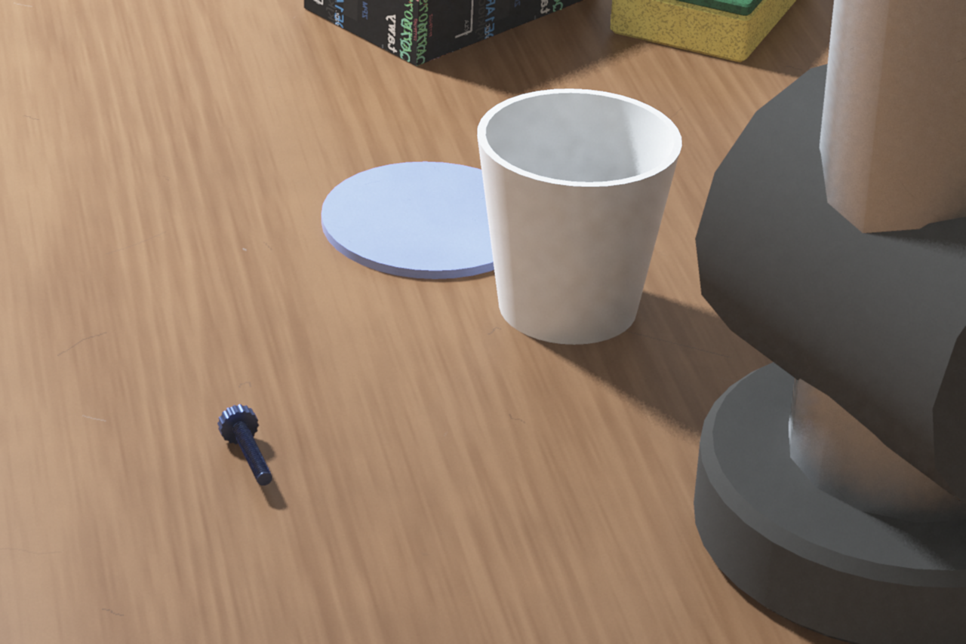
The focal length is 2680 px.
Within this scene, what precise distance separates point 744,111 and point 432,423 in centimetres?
29.2

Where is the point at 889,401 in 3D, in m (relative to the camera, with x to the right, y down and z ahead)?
(0.128, 0.025, 0.842)

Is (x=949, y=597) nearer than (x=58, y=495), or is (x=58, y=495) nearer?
(x=949, y=597)

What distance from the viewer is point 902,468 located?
2.893 ft

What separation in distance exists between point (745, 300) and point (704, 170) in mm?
277

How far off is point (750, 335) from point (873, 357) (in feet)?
0.247

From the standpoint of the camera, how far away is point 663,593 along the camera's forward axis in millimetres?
910

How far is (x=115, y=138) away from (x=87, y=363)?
179 mm

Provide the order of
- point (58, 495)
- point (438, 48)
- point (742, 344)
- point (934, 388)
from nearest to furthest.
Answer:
1. point (934, 388)
2. point (58, 495)
3. point (742, 344)
4. point (438, 48)

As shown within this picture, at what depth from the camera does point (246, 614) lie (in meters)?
0.891

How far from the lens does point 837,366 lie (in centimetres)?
86.0

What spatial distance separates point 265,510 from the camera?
0.941 meters

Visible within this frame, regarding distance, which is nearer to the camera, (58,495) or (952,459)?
(952,459)

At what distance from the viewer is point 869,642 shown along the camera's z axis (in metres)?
0.883

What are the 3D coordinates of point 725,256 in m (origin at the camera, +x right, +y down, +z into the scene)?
(0.081, -0.022, 0.891)

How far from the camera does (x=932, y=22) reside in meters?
0.797

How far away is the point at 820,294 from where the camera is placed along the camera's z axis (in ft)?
2.810
